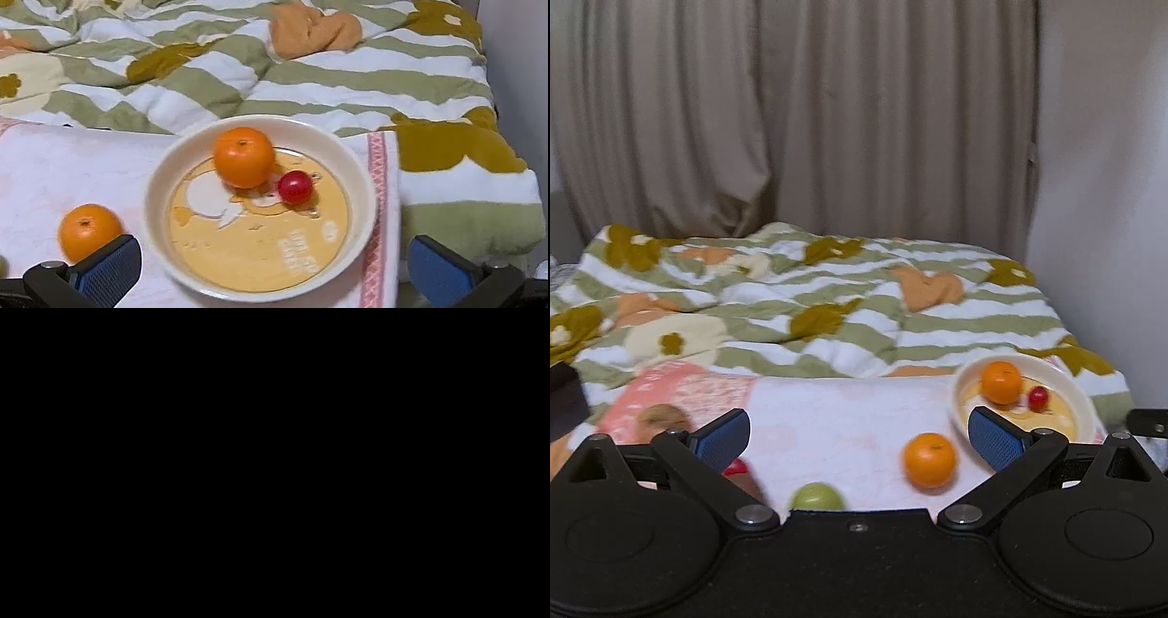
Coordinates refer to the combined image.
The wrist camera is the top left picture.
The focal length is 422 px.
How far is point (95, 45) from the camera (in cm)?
95.3
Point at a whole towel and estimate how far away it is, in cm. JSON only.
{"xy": [52, 176], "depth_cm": 41.0}
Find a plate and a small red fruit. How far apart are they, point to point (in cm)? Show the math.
Plate: at (329, 196), depth ≈ 37.8 cm
Small red fruit: at (295, 186), depth ≈ 36.2 cm
Offset in the image plane ≈ 3.4 cm
Depth offset = 37.8 − 36.2 = 1.6 cm
Straight-line distance = √(offset in the image plane² + depth offset²) = √(3.4² + 1.6²) = 3.8 cm
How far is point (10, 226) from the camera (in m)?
0.359
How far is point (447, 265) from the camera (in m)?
0.104
